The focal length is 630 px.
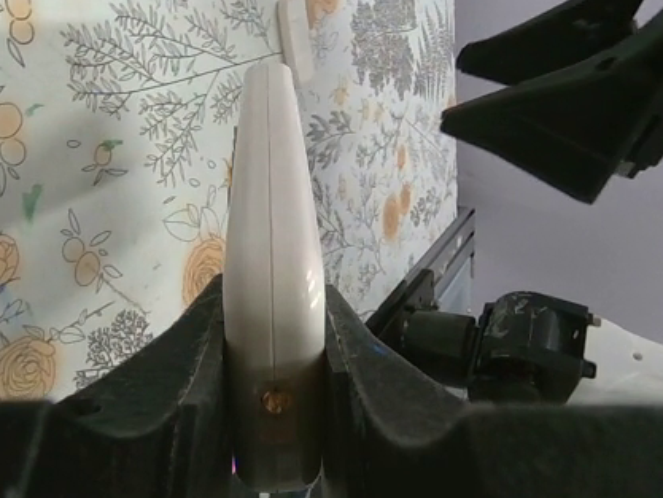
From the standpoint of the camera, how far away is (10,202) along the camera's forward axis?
0.19 metres

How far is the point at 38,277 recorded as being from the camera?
0.657 ft

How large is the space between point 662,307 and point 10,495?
0.83 meters

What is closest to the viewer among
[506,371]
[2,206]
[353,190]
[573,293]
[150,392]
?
[150,392]

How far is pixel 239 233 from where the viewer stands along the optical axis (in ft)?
0.34

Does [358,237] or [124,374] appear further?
[358,237]

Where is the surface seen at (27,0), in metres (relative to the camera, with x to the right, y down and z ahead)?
(-0.096, -0.078, 0.186)

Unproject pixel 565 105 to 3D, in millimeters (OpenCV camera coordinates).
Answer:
(104, -64, 284)

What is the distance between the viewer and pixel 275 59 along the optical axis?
0.33m

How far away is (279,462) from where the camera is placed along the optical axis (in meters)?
0.10

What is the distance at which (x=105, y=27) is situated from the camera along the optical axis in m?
0.22

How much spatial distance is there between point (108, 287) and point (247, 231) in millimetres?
146

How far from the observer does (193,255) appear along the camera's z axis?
0.913ft

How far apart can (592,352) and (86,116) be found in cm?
40.5

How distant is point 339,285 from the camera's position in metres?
0.43

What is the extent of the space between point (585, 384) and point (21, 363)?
0.40 m

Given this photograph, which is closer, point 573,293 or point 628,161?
point 628,161

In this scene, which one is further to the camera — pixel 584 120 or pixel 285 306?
pixel 584 120

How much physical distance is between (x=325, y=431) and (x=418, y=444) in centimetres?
3.0

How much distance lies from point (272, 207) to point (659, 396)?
1.447ft

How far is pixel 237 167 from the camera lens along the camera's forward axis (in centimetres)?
12.8

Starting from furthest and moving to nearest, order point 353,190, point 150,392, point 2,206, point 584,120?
point 353,190 > point 584,120 > point 2,206 > point 150,392

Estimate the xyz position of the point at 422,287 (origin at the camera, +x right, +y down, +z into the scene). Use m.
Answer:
(0.085, 0.036, 0.604)
